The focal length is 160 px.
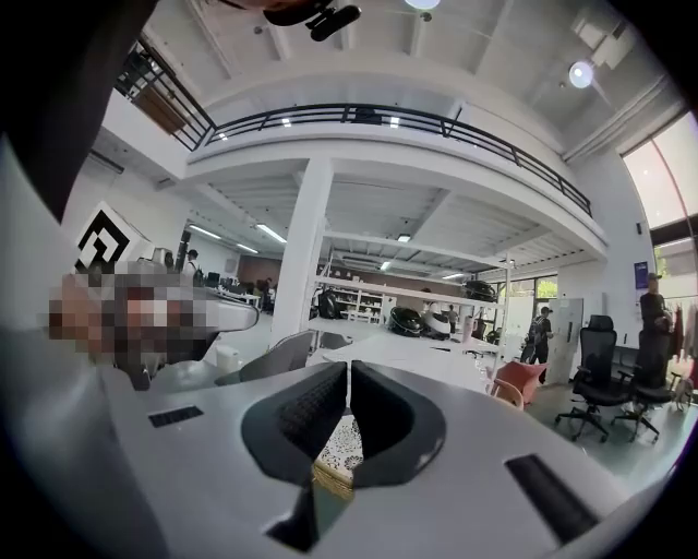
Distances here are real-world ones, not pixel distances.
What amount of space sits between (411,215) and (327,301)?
2.036m

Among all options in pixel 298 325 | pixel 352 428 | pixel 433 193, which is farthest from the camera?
pixel 433 193

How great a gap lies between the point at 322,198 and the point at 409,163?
903 millimetres

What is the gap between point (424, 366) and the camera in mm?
711

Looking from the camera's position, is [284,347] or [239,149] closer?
[284,347]

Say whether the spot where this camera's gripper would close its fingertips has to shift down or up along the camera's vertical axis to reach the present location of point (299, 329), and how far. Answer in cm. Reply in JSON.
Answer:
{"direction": "down", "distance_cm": 36.8}

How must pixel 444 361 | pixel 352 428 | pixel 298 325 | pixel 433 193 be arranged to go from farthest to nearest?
pixel 433 193, pixel 298 325, pixel 444 361, pixel 352 428

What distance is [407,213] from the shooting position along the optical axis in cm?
257.5

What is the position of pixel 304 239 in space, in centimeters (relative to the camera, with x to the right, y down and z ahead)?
(-38.4, -33.5, 134.5)

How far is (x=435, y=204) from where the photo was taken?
2038 millimetres

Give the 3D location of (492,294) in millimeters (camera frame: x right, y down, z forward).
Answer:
(1407, 149, 1331)

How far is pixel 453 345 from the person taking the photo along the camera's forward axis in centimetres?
122.1

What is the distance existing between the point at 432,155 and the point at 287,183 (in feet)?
6.532

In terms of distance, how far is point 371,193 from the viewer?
2229mm

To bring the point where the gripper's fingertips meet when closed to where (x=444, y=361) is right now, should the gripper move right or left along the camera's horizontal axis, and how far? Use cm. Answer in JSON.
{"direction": "right", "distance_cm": 53.1}

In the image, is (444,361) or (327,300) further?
(327,300)

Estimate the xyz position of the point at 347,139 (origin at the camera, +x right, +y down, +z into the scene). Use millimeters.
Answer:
(-29, -1433, 1389)

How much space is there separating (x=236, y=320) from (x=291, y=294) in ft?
3.979

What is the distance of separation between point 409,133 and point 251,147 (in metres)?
1.804

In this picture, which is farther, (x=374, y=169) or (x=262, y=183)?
(x=262, y=183)

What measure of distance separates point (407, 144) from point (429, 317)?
5.672ft

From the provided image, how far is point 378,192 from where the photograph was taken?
218.1 cm

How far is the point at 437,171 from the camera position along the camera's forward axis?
51.63 inches

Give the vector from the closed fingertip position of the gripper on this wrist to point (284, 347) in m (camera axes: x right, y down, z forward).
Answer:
(-0.278, 0.242, 0.545)

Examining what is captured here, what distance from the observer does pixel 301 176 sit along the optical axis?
1.730 metres

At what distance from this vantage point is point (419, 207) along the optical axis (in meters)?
2.349

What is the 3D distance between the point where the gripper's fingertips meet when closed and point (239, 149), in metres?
2.593
